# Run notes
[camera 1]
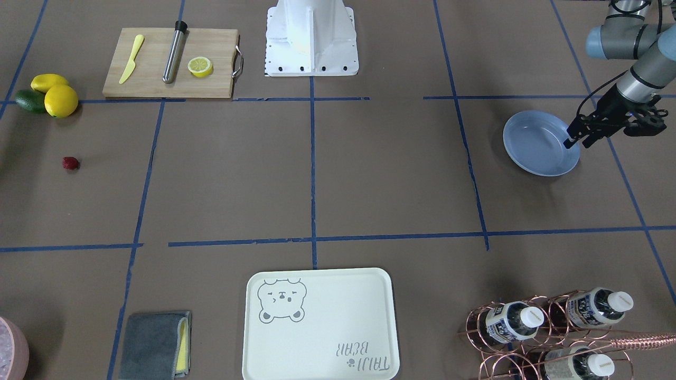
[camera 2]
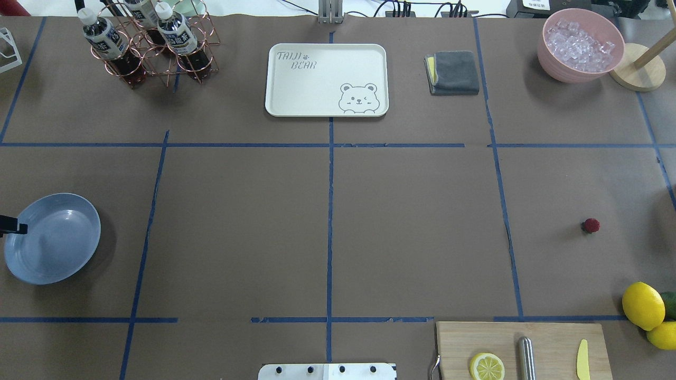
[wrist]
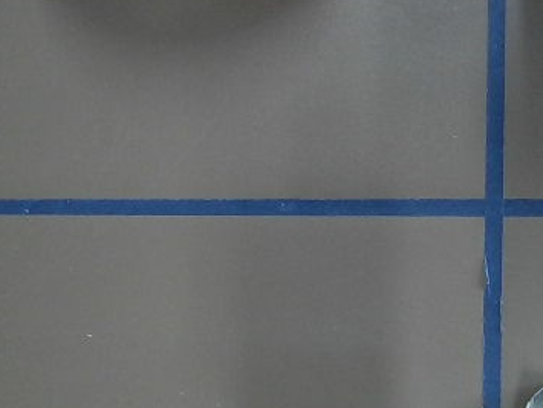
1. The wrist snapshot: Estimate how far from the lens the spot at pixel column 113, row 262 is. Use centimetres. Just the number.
44.3
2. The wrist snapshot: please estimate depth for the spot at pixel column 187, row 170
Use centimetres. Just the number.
44.0
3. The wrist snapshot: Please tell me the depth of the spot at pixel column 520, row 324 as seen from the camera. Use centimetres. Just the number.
37.9
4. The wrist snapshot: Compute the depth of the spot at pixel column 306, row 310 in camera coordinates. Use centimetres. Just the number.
40.9
